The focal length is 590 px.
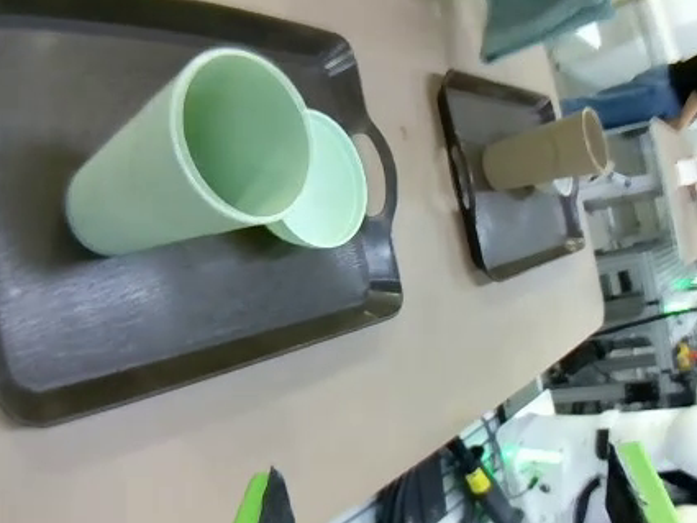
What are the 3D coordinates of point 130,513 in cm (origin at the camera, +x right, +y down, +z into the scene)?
(-15.2, 17.0, 36.4)

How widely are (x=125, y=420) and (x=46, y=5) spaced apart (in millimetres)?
290

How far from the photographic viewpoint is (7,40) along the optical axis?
1.113 ft

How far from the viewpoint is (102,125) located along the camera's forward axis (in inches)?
15.39

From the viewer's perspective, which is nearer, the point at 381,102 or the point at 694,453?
the point at 381,102

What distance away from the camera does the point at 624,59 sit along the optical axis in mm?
3401

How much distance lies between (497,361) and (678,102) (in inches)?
87.94

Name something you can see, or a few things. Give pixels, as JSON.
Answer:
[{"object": "green cup", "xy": [187, 159]}]

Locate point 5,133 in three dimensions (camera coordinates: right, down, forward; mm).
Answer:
(-223, -80, 336)

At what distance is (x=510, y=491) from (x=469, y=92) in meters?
0.68

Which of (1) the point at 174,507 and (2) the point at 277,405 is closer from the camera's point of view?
(1) the point at 174,507

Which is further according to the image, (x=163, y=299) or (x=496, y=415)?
(x=496, y=415)

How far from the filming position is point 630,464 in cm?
11.0

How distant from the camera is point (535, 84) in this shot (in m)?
1.02

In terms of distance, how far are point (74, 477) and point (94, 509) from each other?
0.03 m

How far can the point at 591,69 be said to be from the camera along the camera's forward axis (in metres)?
3.56

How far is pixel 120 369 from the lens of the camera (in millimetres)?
378

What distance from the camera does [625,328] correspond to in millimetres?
2326
